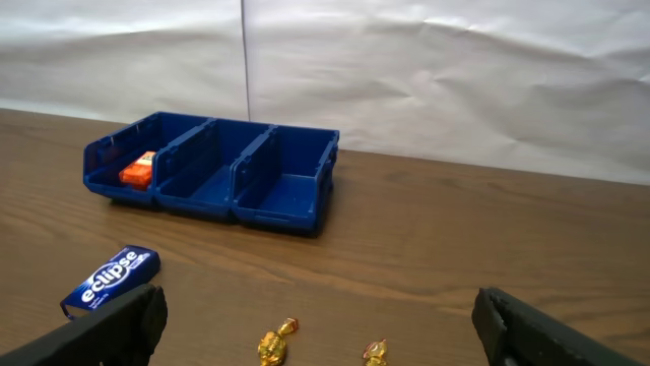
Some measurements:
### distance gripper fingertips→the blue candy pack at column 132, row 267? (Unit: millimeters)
about 271mm

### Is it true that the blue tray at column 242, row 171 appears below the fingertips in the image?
no

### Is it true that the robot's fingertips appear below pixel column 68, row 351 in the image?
no

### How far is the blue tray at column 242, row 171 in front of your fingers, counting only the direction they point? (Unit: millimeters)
about 266mm

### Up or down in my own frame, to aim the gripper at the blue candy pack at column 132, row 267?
down

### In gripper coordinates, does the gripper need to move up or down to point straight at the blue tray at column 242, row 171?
down

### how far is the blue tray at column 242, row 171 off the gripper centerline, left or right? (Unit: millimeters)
left by 97mm

